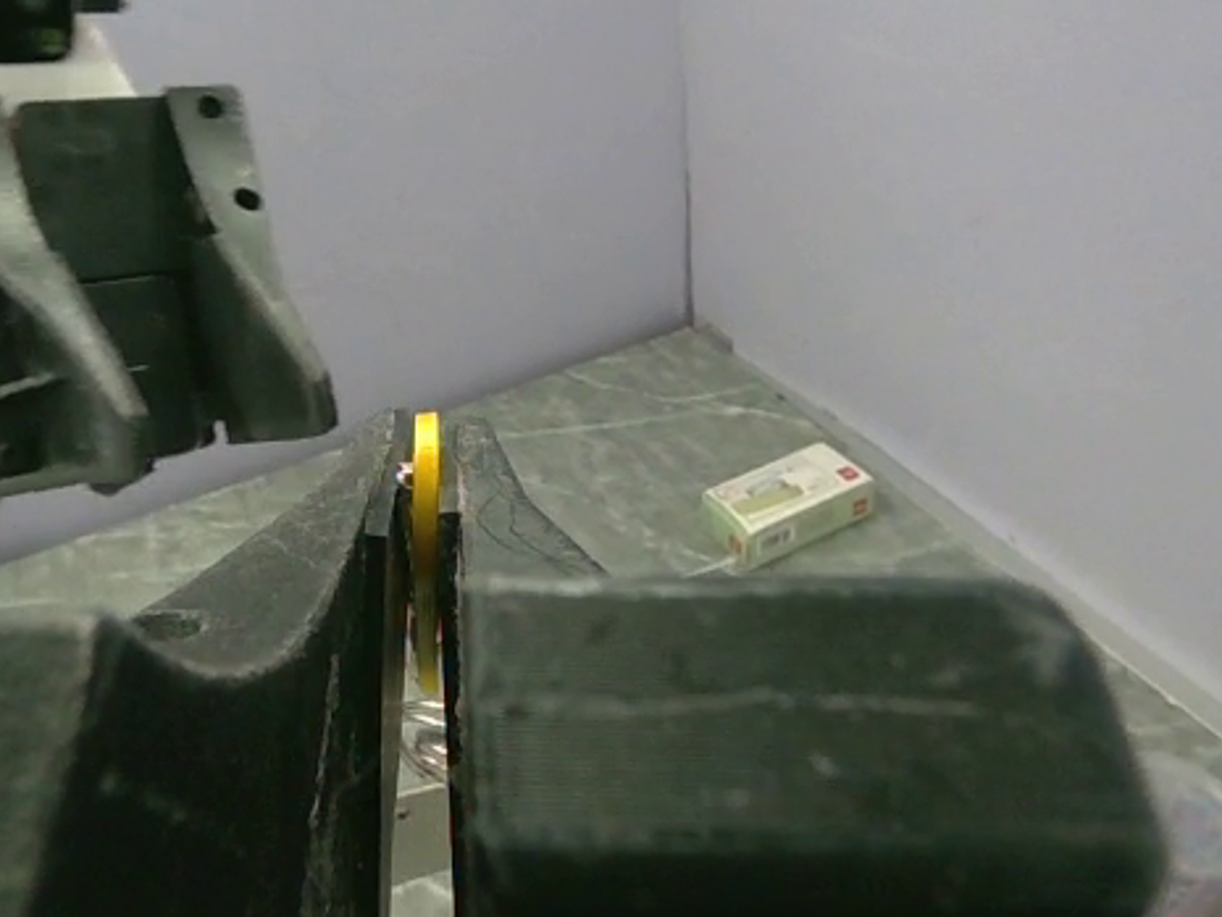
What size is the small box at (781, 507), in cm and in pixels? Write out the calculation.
Physical span ≈ 11.8 cm
Opposite edges: (715, 535), (865, 472)
Apparent span = √((865 - 715)² + (535 - 472)²) = 163 px
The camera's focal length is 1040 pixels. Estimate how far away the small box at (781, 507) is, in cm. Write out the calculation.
Depth = focal length × physical span / apparent span = 1040 × 11.8 / 163 = 75.3 cm
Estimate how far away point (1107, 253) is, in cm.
58.5
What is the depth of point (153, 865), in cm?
3.2
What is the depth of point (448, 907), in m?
0.08
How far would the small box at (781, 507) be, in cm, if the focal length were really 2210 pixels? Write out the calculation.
Depth = focal length × physical span / apparent span = 2210 × 11.8 / 163 = 160.0 cm
